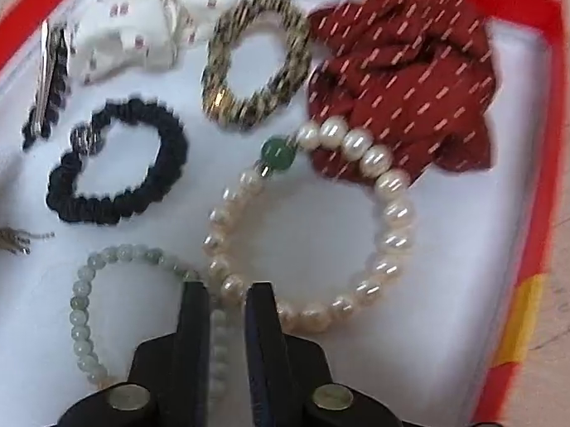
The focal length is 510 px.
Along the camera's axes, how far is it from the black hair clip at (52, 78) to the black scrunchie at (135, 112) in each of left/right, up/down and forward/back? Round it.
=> 0.04m right; 0.02m down; 0.03m back.
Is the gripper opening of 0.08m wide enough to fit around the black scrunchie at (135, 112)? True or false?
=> True.
